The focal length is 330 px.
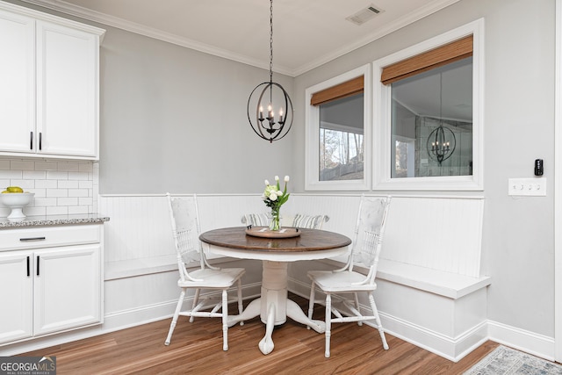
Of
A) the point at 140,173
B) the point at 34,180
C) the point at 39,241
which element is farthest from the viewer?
the point at 140,173

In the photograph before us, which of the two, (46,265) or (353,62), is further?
(353,62)

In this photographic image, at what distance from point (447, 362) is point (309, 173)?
102 inches

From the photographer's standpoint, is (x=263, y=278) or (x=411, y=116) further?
(x=411, y=116)

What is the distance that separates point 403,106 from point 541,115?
1.22m

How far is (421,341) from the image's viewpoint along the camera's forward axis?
95.7 inches

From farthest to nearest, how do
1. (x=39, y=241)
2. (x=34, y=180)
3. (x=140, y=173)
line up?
(x=140, y=173), (x=34, y=180), (x=39, y=241)

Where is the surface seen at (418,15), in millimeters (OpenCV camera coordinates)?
(1229, -1539, 2967)

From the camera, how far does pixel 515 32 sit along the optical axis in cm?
241

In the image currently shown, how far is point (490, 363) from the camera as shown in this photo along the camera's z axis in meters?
2.18

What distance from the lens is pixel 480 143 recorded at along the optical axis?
2.59 m

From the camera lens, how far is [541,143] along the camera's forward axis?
2.28 meters

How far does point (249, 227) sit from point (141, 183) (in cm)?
130

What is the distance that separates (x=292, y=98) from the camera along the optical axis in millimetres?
4559

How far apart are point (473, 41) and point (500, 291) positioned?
1940 mm

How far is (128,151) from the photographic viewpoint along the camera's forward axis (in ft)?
10.7

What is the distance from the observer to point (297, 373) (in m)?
2.06

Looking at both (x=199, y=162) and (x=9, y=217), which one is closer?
(x=9, y=217)

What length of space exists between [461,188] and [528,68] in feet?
3.16

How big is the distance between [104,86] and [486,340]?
3875 millimetres

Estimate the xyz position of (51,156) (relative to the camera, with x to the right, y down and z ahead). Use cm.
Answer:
(-178, -24, 257)

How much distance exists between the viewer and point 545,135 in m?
2.25

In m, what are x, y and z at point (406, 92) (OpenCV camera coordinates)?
(1.24, -0.94, 3.30)
